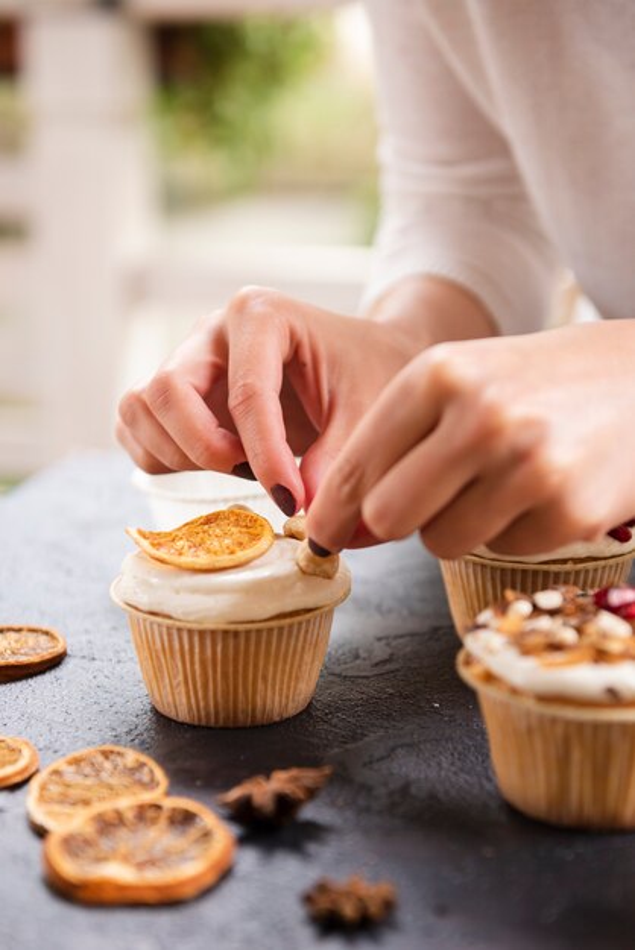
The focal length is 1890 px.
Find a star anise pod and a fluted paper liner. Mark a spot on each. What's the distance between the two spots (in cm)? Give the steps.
Star anise pod: pixel (274, 794), depth ≈ 50.0 cm
Fluted paper liner: pixel (230, 665), depth ≈ 56.2 cm
Offset across the image ≈ 3.1 cm
Depth offset = 56.2 − 50.0 = 6.2 cm
Straight-line distance = √(offset across the image² + depth offset²) = √(3.1² + 6.2²) = 6.9 cm
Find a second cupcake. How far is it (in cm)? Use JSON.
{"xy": [230, 619], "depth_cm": 55.6}
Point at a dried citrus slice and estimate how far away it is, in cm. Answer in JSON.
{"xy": [140, 853], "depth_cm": 48.0}
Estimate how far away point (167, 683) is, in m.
0.564
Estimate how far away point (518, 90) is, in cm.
66.8
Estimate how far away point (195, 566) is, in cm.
56.2
